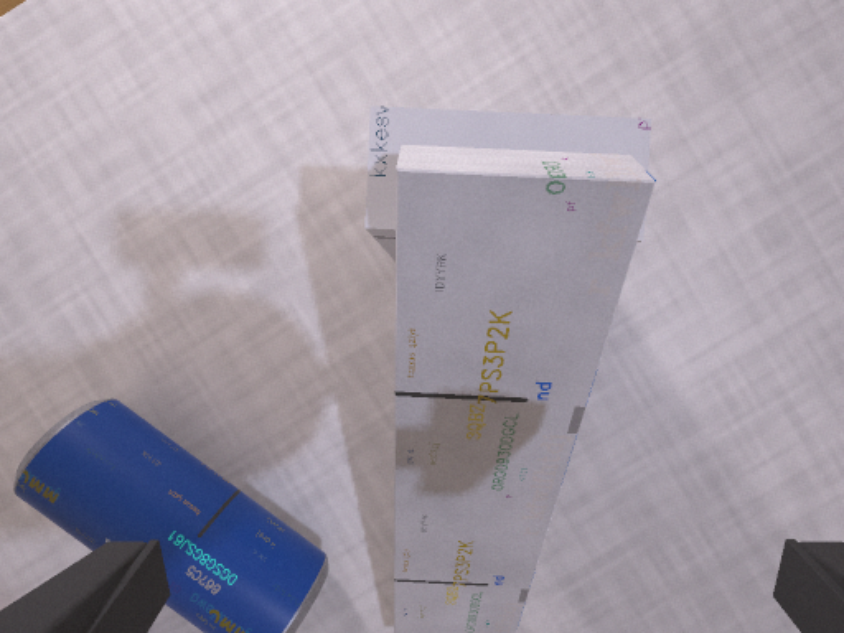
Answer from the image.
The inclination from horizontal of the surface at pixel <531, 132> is 0°.
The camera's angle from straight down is 2°.
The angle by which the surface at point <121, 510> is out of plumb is 73°.
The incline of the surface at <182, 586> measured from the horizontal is 6°.
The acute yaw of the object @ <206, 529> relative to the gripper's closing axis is 38°.
